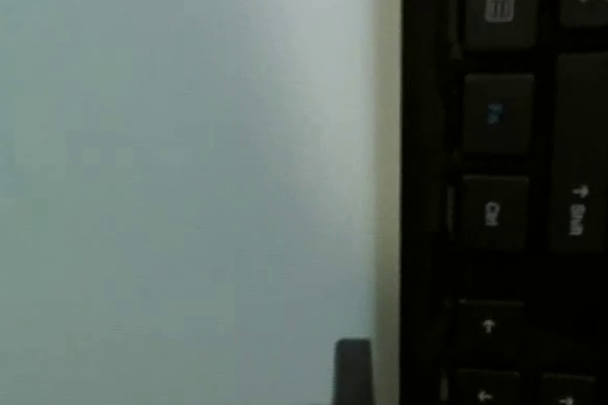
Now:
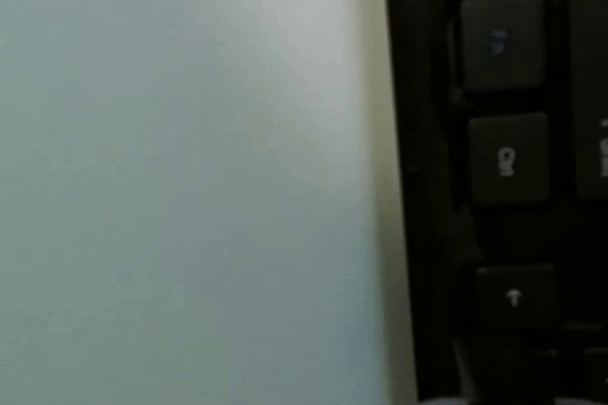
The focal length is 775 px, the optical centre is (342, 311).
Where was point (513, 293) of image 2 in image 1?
[488, 323]
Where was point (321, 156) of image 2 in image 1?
[332, 186]
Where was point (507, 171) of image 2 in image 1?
[491, 222]
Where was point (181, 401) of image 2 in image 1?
[189, 384]
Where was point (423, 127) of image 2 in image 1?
[424, 176]
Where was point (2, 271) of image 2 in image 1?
[37, 258]
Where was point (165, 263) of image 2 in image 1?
[185, 264]
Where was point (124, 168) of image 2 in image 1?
[155, 179]
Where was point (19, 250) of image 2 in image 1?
[54, 241]
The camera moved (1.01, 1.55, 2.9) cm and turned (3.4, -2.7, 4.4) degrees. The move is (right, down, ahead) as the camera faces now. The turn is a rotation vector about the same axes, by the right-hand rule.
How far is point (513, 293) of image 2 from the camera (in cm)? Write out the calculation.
In image 1: (488, 323)
Lens distortion: small
With the camera's turn undone = (488, 323) rotated by (-3.4, 2.7, -4.4) degrees = (529, 357)
Disparity in y = 357 - 293 = 64 px
Pixels from centre = 357 - 311 = 46 px
Depth = (focal length * move down - pixels from centre * move ahead) / disparity = (775 * 1.55 - 46 * 2.9) / 64 = (1201.25 - 133.4) / 64 = 1067.85 / 64 = 16.7 cm
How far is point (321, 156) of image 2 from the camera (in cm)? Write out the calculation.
In image 1: (332, 186)
Lens distortion: small
With the camera's turn undone = (332, 186) rotated by (-3.4, 2.7, -4.4) degrees = (361, 232)
Disparity in y = 232 - 156 = 76 px
Pixels from centre = 232 - 311 = -79 px
Depth = (focal length * move down - pixels from centre * move ahead) / disparity = (775 * 1.55 - (-79) * 2.9) / 76 = (1201.25 - (-229.1)) / 76 = 1430.35 / 76 = 18.8 cm
